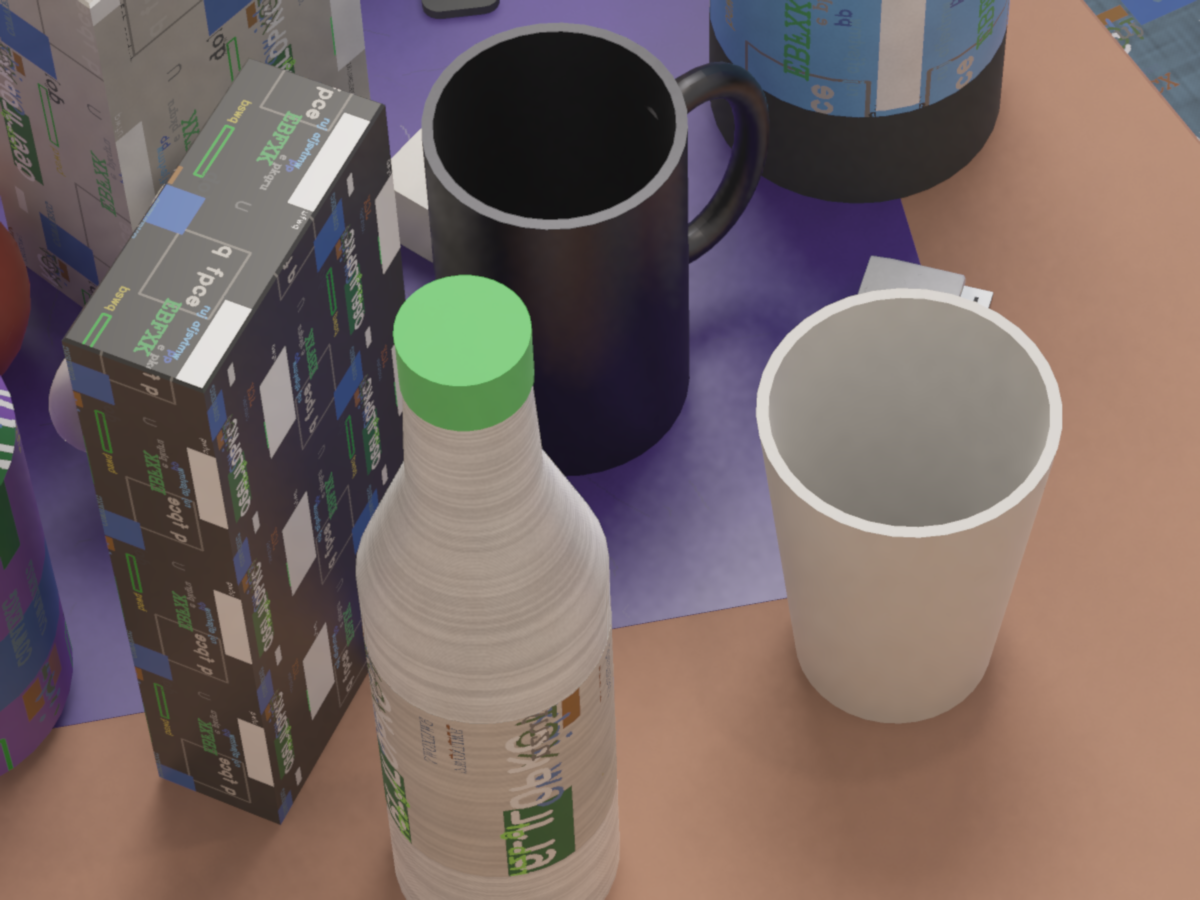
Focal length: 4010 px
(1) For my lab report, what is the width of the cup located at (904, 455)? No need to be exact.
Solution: 0.07 metres
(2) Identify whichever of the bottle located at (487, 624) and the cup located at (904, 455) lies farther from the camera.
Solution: the cup
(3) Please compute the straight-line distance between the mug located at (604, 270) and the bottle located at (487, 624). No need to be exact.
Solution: 0.16 metres
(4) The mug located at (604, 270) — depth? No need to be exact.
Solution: 1.06 metres
